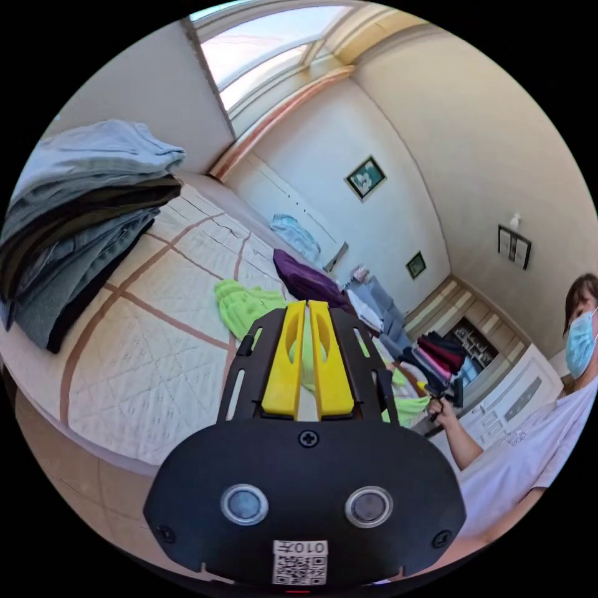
**Question:** Is the folded purple garment seen at (304, 280) less than 0.4m out from the lens?
**Answer:** nope

**Question:** what depth is pixel (266, 191) at
**Answer:** 2.03m

**Question:** What's the distance to pixel (261, 196) from the camera position?
**Answer:** 2.05m

**Question:** For my depth test, please say which of pixel (398, 326) and pixel (199, 186) is the farther object.
**Answer:** pixel (398, 326)

**Question:** I'm checking: pixel (408, 277) further than 2m from the camera?
**Answer:** yep

**Question:** How far are the folded purple garment seen at (304, 280) and pixel (431, 293) from each other?
**Answer:** 5.05m

**Question:** From the viewpoint of this shot, is pixel (390, 328) under 3m away?
**Answer:** nope

**Question:** How far back from the lens is pixel (431, 293)?
**Answer:** 4.14m

